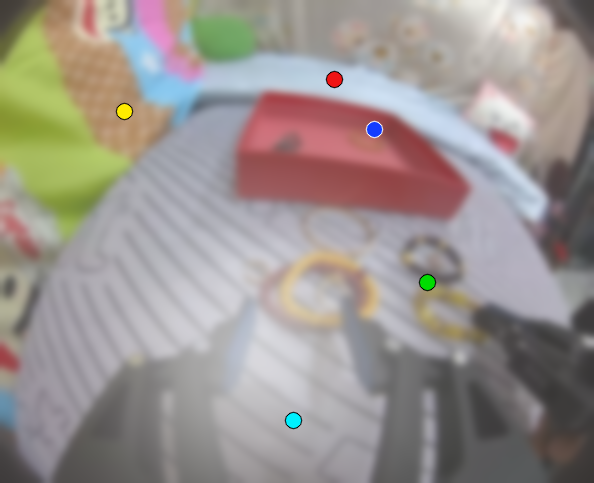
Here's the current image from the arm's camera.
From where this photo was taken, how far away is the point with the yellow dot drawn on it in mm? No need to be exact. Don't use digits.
two hundred fifty-one millimetres

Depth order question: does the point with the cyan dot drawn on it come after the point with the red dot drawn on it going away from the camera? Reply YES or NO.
NO

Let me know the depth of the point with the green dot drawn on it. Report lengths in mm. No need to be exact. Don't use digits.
one hundred seventy-one millimetres

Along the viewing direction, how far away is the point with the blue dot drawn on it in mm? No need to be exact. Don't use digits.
three hundred seventy-two millimetres

